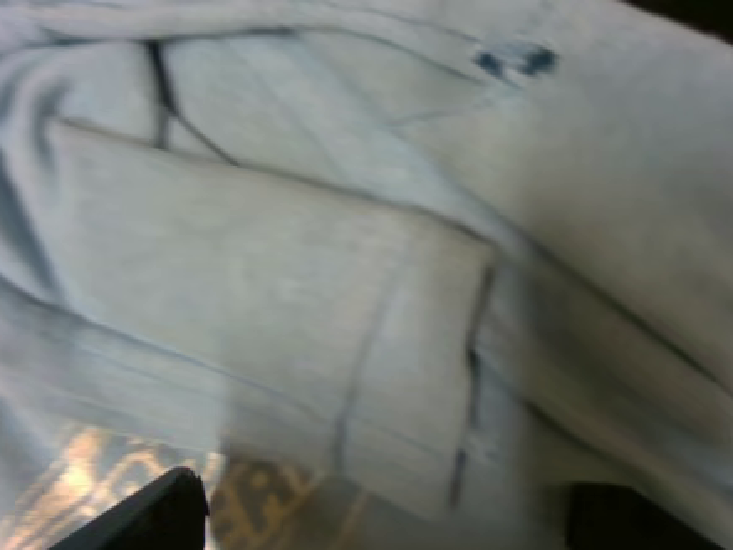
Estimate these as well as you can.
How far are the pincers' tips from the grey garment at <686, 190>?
6.8 cm
